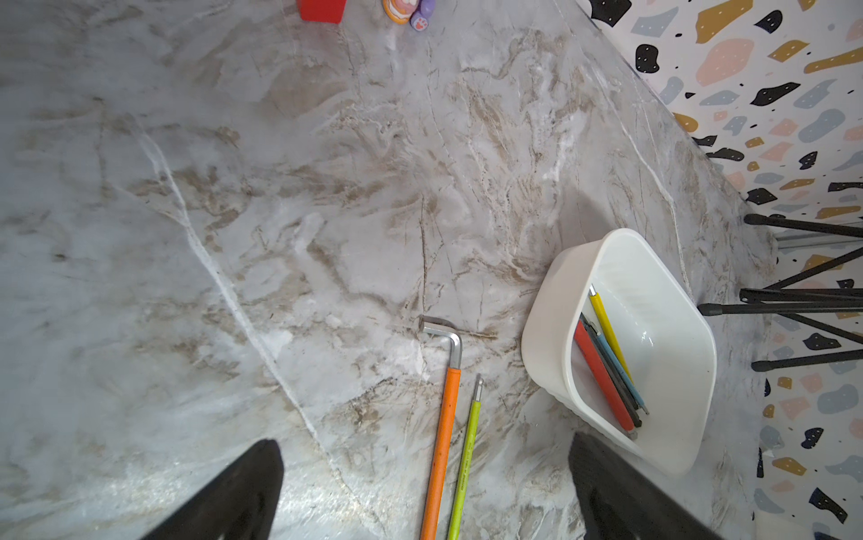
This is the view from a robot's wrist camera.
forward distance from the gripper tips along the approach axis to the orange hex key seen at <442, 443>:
10.1 centimeters
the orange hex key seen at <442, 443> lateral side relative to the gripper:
right
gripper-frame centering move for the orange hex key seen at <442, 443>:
1.3 centimeters right, 13.3 centimeters down
